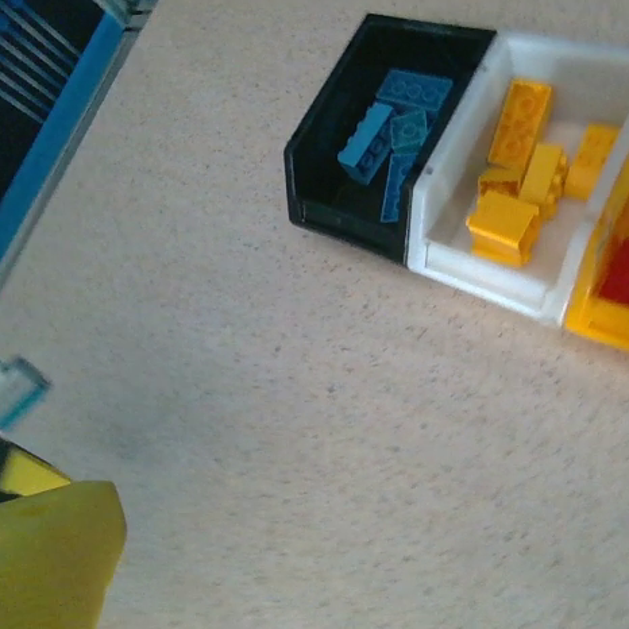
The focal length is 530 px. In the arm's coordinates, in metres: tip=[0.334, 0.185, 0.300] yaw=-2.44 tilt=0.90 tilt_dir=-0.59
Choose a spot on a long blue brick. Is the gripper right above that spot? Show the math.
Long blue brick: pixel (404, 88)
Going straight down, the gripper lands at: (524, 524)
Error right in the picture ≈ -0.061 m
Error up in the picture ≈ 0.358 m
Picture right, in the arm's axes = (cos(yaw), sin(yaw)) = (cos(-2.44), sin(-2.44)) = (-0.764, -0.645)
Picture up, in the arm's axes = (-sin(yaw), cos(yaw)) = (0.645, -0.764)
Move = error right × picture right + error up × picture up = -0.061 × (-0.764, -0.645) + 0.358 × (0.645, -0.764) = (0.278, -0.234) m
Goal = tip + move = (0.334, 0.185) + (0.278, -0.234) = (0.612, -0.049) m
Length of the move = √(0.278² + (-0.234)²) = 0.363 m
Lined up (within 0.02 m)? 0.363 ≥ 0.02, so no
